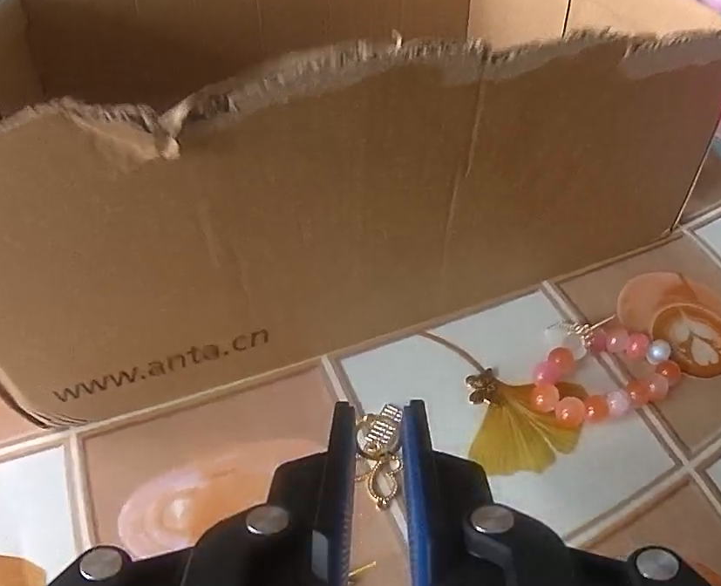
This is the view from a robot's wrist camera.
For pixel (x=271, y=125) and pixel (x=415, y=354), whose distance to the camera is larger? pixel (x=415, y=354)
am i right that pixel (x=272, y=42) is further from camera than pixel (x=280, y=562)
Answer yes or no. yes
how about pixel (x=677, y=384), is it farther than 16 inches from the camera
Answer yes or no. no
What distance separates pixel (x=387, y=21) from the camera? approximately 12.7 inches
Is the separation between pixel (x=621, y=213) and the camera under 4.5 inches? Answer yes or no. no
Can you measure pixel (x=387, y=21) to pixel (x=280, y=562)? approximately 13.2 inches
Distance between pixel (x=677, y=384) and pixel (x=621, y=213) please approximately 2.9 inches
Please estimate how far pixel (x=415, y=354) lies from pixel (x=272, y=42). approximately 8.9 inches
